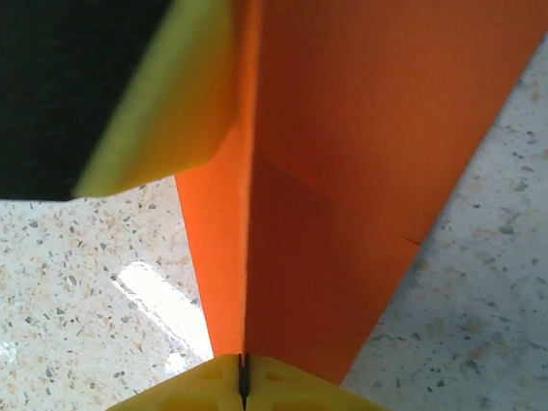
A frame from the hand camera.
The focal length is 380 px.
L/R of the orange paper @ (312, 210) w.r.t. gripper:
Right
EE vertical move in image to aim at the orange paper @ (312, 210):
Up
forward gripper travel left to the orange paper @ (312, 210):
0.034 m
